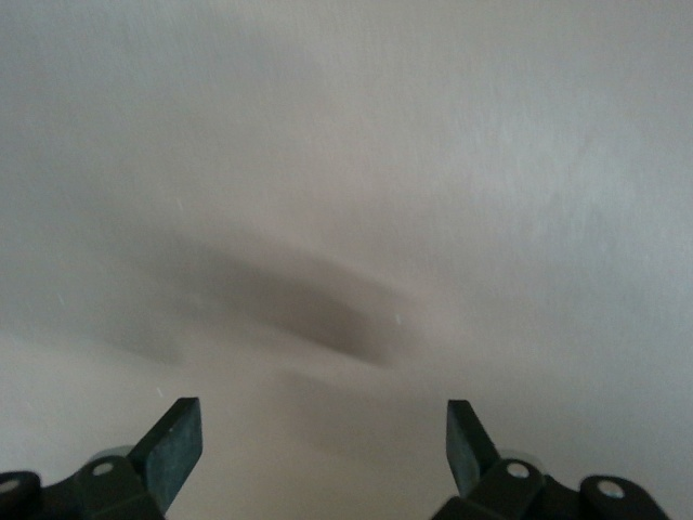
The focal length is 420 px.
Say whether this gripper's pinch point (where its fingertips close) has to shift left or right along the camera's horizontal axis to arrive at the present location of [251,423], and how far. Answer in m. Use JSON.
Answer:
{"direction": "left", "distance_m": 0.036}

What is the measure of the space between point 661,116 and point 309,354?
0.169 metres

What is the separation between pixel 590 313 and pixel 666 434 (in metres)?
0.084

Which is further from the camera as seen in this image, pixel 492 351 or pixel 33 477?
pixel 492 351

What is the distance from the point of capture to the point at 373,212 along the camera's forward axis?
16.7 cm

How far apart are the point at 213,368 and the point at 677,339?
21.1 centimetres

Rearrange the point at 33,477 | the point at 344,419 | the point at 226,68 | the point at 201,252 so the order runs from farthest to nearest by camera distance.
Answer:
the point at 344,419 > the point at 201,252 > the point at 226,68 > the point at 33,477

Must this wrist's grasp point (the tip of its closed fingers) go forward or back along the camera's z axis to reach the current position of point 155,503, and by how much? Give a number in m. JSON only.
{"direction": "back", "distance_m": 0.079}

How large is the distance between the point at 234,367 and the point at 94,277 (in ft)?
0.229

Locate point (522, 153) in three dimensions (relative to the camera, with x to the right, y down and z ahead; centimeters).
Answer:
(6.6, -4.3, 16.1)

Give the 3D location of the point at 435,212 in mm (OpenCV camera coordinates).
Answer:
(34, -21, 168)

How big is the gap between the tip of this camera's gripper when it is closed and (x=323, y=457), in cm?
5.4

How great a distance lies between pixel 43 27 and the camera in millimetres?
144

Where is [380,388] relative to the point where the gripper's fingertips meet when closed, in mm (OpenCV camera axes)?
(25, -5, 30)

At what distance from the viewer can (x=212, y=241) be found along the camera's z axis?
170 millimetres

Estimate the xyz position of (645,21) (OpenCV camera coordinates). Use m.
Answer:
(0.104, -0.086, 0.147)

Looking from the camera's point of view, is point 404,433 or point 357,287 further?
point 404,433

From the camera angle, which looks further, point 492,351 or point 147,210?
point 492,351

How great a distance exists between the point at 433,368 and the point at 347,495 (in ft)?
0.280

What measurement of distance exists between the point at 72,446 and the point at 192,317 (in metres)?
0.096

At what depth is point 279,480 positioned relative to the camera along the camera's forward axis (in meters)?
0.211

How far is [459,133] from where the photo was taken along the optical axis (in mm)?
158

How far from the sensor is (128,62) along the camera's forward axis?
14.8 centimetres

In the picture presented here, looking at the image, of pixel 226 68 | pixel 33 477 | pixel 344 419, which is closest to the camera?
pixel 33 477

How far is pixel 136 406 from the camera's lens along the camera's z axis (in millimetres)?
195

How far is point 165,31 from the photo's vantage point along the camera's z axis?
14.5 centimetres

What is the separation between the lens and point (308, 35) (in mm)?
146
